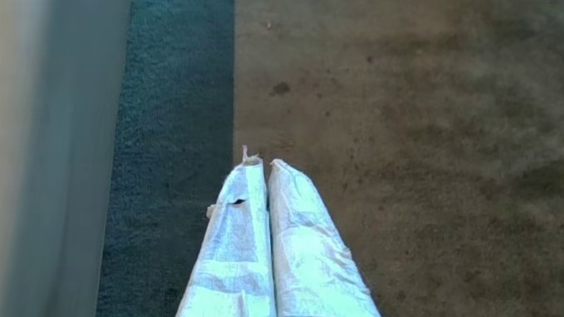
the spot at (498, 229) z-depth: 737 millimetres
camera depth of the spot at (151, 12): 826 millimetres
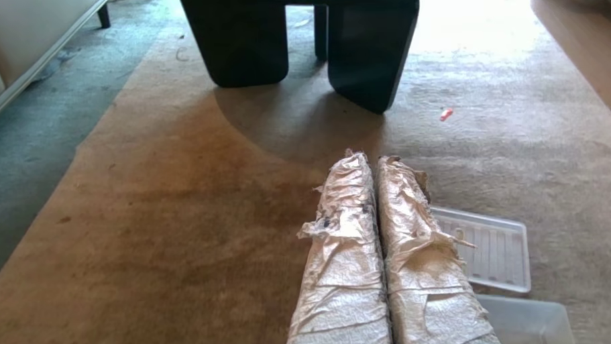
the spot at (342, 123) z-depth: 1250 millimetres
camera depth of the spot at (349, 139): 1195 millimetres
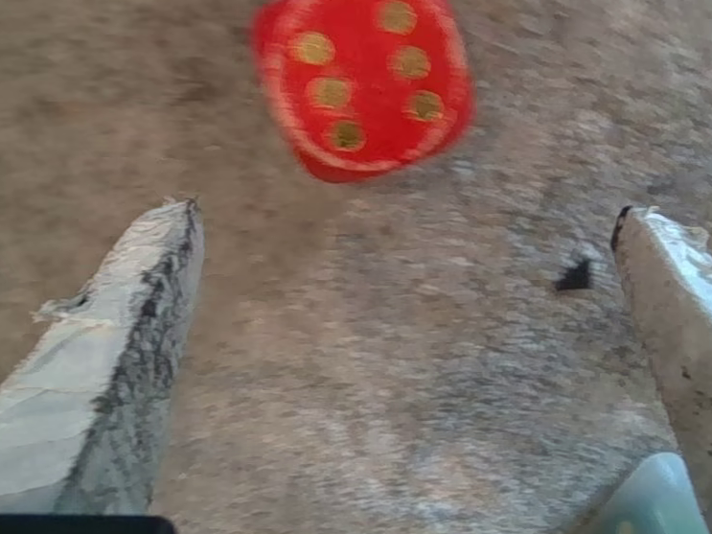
the red die at (363, 66) z-depth: 160 millimetres
camera depth of the spot at (665, 57): 210 millimetres
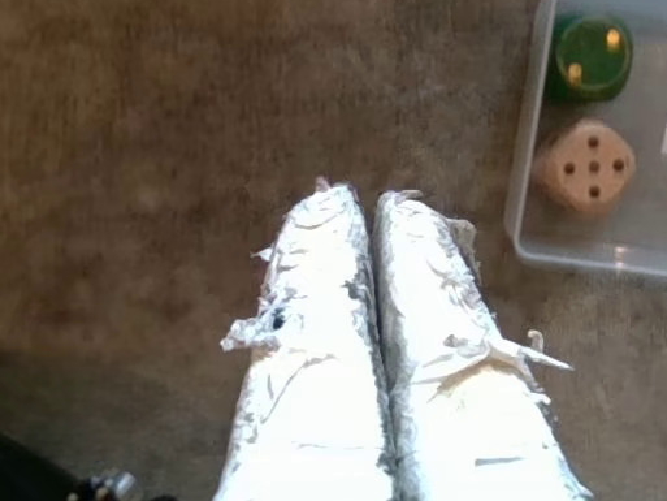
the beige die at (585, 167) z-depth: 531 millimetres
camera depth of the green die at (592, 55): 524 millimetres
